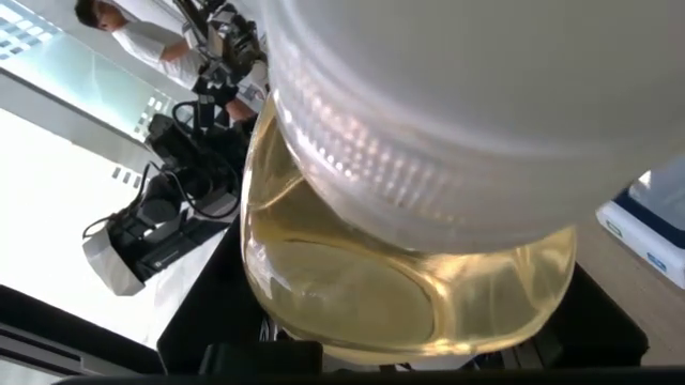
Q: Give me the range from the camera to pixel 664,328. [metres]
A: Depth: 0.31 metres.
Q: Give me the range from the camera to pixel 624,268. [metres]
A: Depth: 0.35 metres.
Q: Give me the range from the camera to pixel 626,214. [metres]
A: Depth: 0.32 metres.
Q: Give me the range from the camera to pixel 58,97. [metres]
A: Depth: 3.39 metres.
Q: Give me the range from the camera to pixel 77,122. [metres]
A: Depth: 3.45 metres.
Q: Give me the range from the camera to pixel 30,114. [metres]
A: Depth: 3.16 metres.
